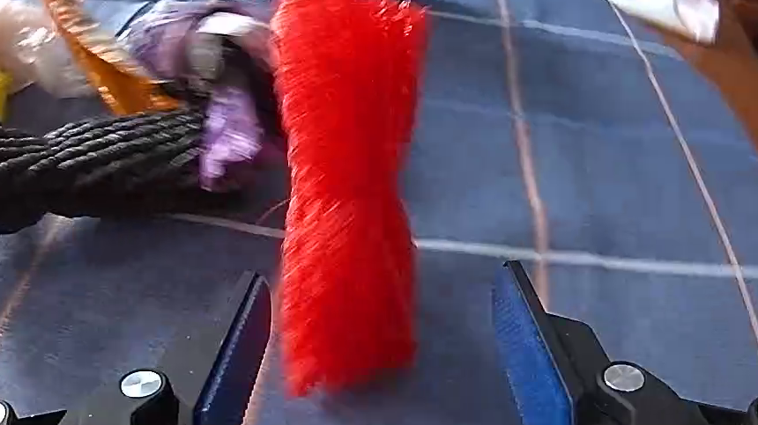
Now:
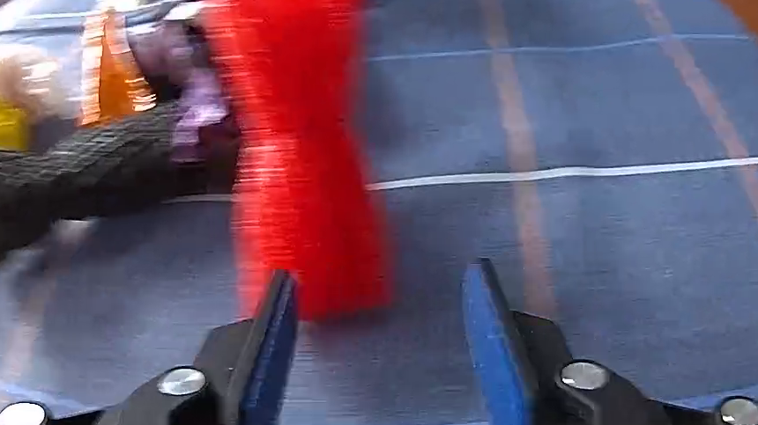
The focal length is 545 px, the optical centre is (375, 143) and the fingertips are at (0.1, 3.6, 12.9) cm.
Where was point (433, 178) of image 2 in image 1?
[452, 243]
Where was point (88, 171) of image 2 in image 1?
[82, 166]
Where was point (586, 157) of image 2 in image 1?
[597, 245]
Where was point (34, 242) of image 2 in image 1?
[10, 233]
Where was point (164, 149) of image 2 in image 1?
[176, 161]
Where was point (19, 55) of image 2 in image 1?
[12, 12]
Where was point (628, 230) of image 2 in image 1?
[634, 329]
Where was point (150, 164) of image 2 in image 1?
[157, 174]
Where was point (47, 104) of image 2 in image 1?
[37, 75]
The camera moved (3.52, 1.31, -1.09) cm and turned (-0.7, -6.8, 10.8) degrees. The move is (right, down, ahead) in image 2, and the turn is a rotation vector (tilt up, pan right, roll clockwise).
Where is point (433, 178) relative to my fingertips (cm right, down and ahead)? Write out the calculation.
Match in image 1: (452, 243)
Lens distortion: small
Without the rotation = (452, 243) rotated by (0.7, 6.8, -10.8) degrees = (536, 216)
Shift in x = 536 - 433 = 103 px
Pixels from centre = 536 - 375 = 161 px
Depth = (focal length * move right - pixels from centre * move ahead) / shift = (545 * 3.52 - 161 * (-1.09)) / 103 = (1918.4 - (-175.49)) / 103 = 2093.89 / 103 = 20.3 cm
Right of the camera = (x - centre x) * depth / focal length = (433 - 375) * 20.3 / 545 = 2.2 cm
Down from the camera = (y - centre y) * depth / focal length = (178 - 143) * 20.3 / 545 = 1.3 cm
Offset = (right, down, depth) - fingertips = (2.2, 1.3, 20.3) - (0.1, 3.6, 12.9) = (2.1, -2.3, 7.4) cm
Between the fingers? no
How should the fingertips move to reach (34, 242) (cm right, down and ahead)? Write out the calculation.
Match in image 1: (10, 233)
Lens distortion: large, but it mostly cancels out here
Without the rotation = (10, 233) rotated by (0.7, 6.8, -10.8) degrees = (118, 277)
Shift in x = 118 - 34 = 84 px
Pixels from centre = 118 - 375 = -257 px
Depth = (focal length * move right - pixels from centre * move ahead) / shift = (545 * 3.52 - (-257) * (-1.09)) / 84 = (1918.4 - 280.13) / 84 = 1638.27 / 84 = 19.5 cm
Right of the camera: about -14.4 cm
Down from the camera: about 4.2 cm
Offset = (right, down, depth) - fingertips = (-14.4, 4.2, 19.5) - (0.1, 3.6, 12.9) = (-14.5, 0.6, 6.6) cm
Between the fingers? no
